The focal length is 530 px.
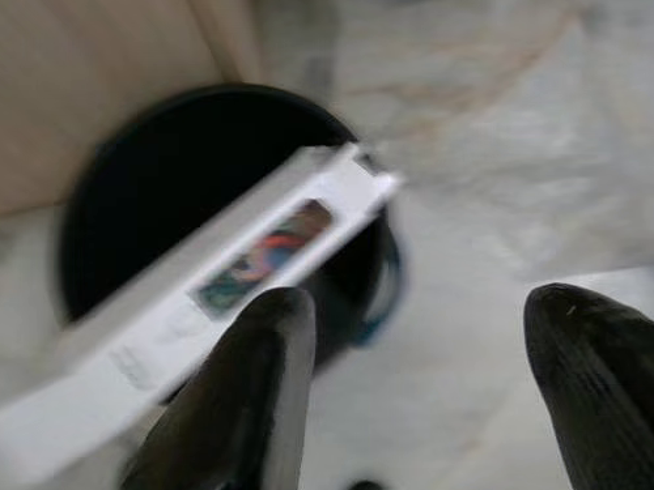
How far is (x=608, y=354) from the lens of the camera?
0.226ft

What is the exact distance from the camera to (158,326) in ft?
1.418

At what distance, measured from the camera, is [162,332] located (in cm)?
43.0

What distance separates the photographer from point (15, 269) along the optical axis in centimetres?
82.0

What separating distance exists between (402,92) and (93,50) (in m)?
0.467

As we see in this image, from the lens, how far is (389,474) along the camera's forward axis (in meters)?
0.654

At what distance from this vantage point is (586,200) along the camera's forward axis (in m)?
0.767

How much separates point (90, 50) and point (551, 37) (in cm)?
67.3

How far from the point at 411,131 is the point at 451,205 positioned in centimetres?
13.5

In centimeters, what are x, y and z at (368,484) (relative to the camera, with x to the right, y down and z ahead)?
(4.4, 26.2, 57.1)

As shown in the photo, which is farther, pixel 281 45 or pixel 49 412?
pixel 281 45

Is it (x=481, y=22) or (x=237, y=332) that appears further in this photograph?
(x=481, y=22)

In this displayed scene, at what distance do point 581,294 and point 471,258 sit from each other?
668mm

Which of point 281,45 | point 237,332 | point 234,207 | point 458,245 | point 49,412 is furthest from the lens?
point 281,45

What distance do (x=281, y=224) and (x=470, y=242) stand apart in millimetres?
368

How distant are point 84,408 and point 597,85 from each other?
2.665 feet

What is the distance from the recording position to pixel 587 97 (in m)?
0.807

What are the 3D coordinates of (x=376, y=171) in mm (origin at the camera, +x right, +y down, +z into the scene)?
(43, -66, 479)

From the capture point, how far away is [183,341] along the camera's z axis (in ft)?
1.405

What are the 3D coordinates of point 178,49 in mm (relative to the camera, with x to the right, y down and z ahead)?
(-145, -192, 530)

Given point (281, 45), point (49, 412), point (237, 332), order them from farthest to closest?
point (281, 45), point (49, 412), point (237, 332)

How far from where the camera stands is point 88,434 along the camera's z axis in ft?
1.294

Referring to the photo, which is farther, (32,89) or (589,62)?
(589,62)
